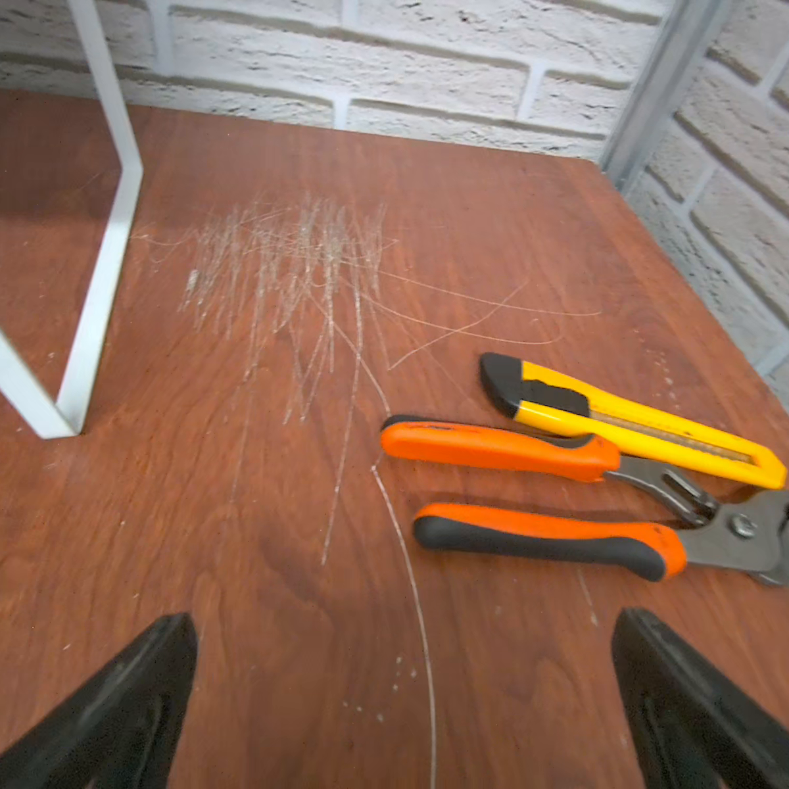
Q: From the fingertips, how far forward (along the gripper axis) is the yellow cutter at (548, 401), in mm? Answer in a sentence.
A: The approach depth from the fingertips to the yellow cutter at (548, 401) is about 129 millimetres.
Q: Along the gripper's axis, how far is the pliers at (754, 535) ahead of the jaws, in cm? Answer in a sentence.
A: The pliers at (754, 535) lies ahead of the gripper tips, along the gripper axis, by 8.9 centimetres.
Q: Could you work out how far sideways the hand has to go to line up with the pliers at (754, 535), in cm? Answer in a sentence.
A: Lining my fingers up with the pliers at (754, 535) takes a sideways move of 15.5 centimetres right.
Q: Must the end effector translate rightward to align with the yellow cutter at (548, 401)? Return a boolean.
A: true
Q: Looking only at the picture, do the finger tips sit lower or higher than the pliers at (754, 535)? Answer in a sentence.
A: The finger tips are lower in the picture.
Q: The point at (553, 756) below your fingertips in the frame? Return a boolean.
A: True.
